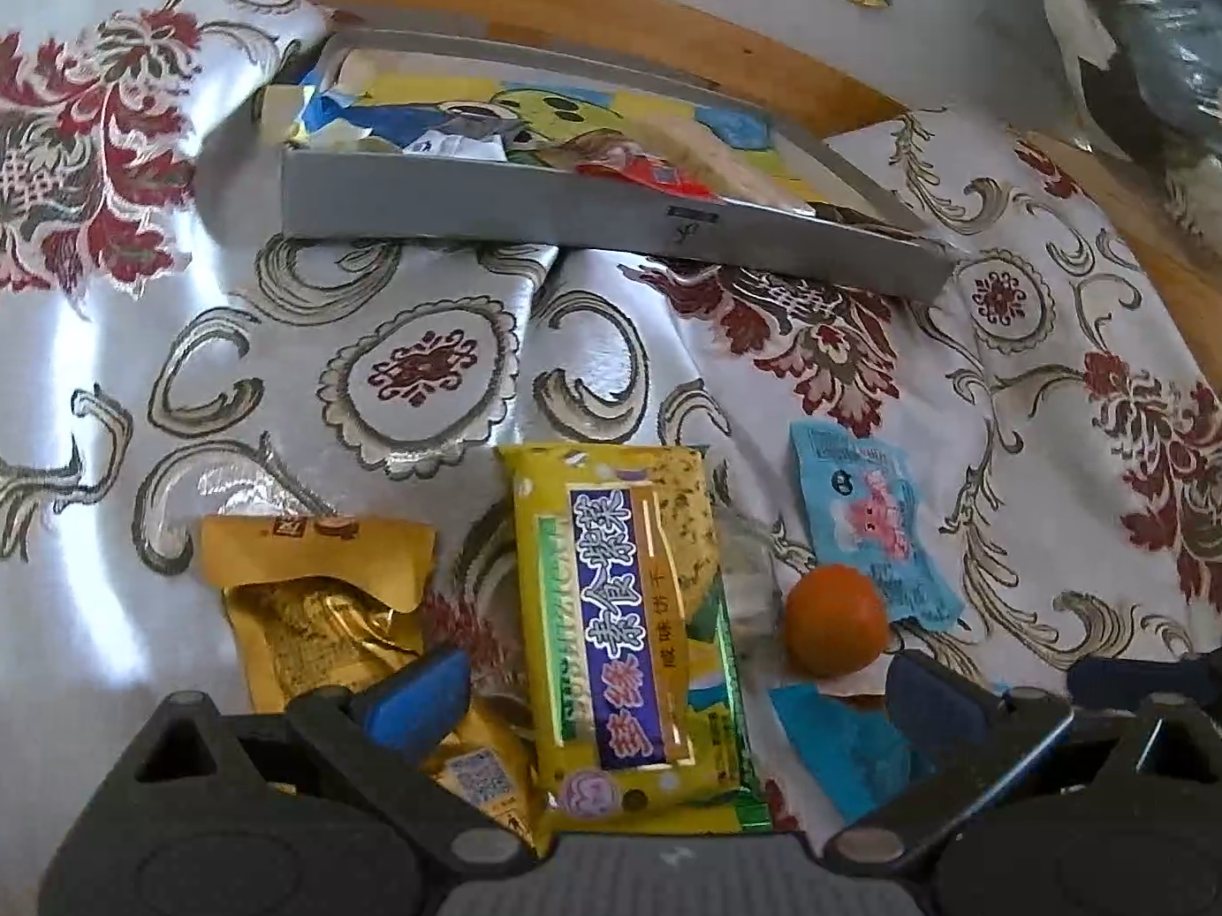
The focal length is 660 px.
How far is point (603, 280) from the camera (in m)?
0.246
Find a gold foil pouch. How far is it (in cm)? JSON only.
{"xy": [338, 608], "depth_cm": 13.9}
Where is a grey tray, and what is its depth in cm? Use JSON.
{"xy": [583, 214], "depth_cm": 24.5}
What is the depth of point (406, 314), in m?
0.210
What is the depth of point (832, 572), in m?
0.207
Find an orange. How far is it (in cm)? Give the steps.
Pixel: (831, 621)
Endpoints: (812, 570), (852, 673)
Size in pixels = √((852 − 812)² + (673 − 570)²) = 110 px
Real size ≈ 3.5 cm
Distance from the camera = focal length × real size ÷ size in pixels = 660 × 3.5 ÷ 110 = 21.0 cm
